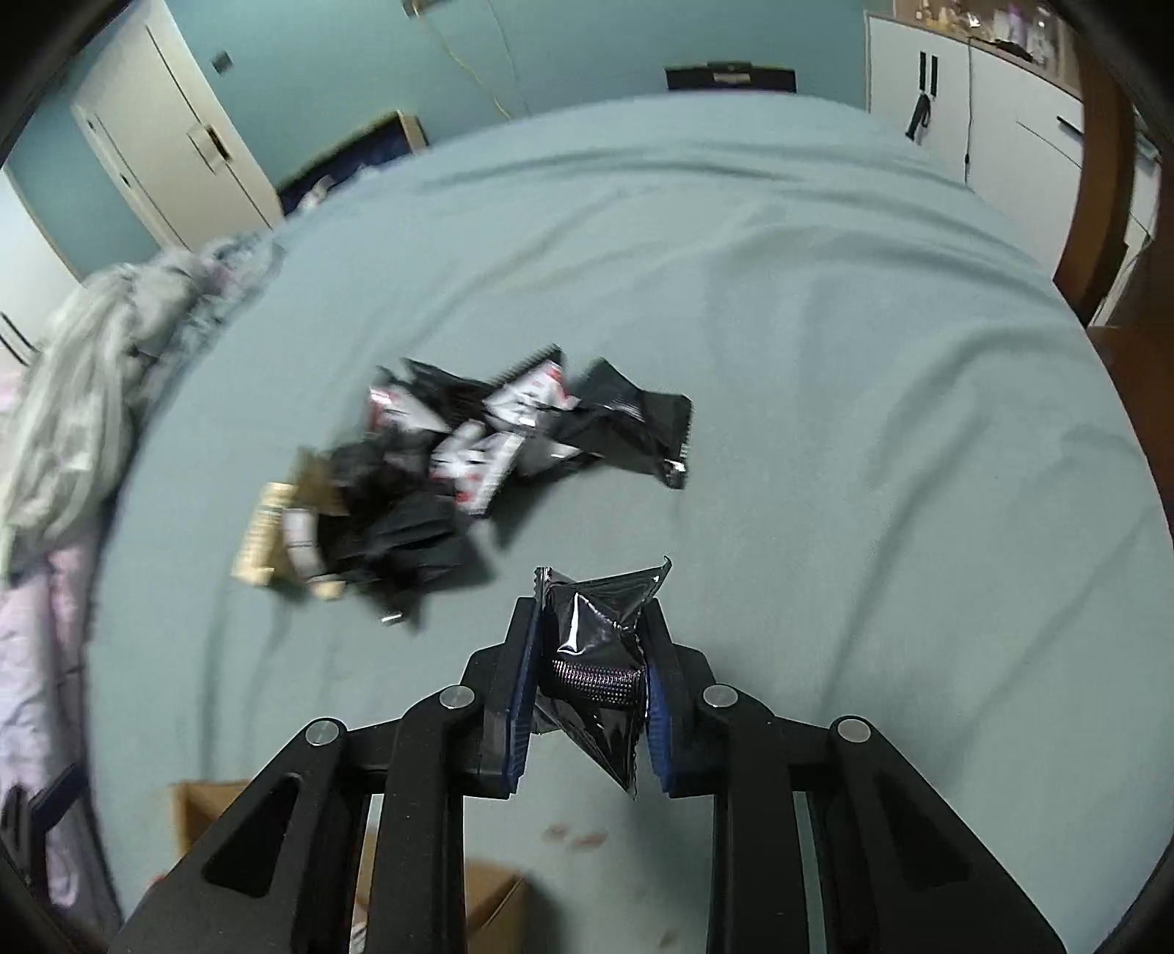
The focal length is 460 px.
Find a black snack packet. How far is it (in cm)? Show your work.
Position in the image: (633, 428)
Edges: (579, 400), (688, 446)
Span in pixels = √((688 − 579)² + (446 − 400)²) = 118 px
Real span ≈ 5.7 cm
Depth = focal length × real span / span in pixels = 460 × 5.7 / 118 = 22.2 cm
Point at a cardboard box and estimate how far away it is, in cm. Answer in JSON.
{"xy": [491, 882], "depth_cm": 14.6}
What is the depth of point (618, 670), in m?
0.098
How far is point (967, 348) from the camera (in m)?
0.210
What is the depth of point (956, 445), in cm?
18.8
